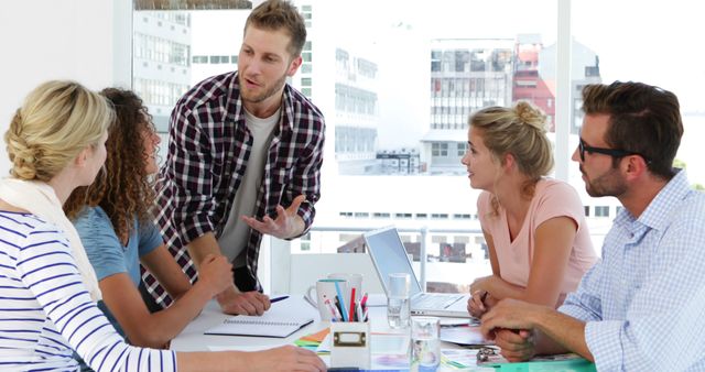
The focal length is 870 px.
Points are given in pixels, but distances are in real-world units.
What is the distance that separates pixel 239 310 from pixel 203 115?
0.72m

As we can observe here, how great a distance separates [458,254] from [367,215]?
1.81ft

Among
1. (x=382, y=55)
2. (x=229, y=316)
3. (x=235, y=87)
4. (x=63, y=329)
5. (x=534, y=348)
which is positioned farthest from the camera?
(x=382, y=55)

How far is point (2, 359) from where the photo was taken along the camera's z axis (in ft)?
5.26

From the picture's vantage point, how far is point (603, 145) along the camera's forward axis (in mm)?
1995

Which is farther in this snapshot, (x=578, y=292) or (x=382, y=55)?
(x=382, y=55)

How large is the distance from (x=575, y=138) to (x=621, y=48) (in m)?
0.53

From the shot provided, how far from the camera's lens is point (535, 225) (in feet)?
8.62

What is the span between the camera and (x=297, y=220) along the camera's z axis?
294 centimetres

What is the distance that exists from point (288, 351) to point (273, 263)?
3076 millimetres

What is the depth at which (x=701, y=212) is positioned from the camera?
69.6 inches

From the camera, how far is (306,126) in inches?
118

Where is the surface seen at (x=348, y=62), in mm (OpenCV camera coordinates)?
(-21, -680, 4750)

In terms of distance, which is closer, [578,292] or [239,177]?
[578,292]

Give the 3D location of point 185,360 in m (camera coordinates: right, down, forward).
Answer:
(-0.31, 0.33, 1.62)

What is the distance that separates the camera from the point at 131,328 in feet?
6.82

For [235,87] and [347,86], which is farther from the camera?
[347,86]

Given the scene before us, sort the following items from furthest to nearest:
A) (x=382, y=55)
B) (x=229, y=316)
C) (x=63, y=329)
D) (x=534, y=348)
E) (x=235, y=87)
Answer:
(x=382, y=55) → (x=235, y=87) → (x=229, y=316) → (x=534, y=348) → (x=63, y=329)

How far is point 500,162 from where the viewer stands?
2.78m

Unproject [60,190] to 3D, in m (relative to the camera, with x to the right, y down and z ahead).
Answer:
(-0.59, 0.01, 1.75)

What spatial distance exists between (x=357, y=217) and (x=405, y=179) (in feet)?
1.14

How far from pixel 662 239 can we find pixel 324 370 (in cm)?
76

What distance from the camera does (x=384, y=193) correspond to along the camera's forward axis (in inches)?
188
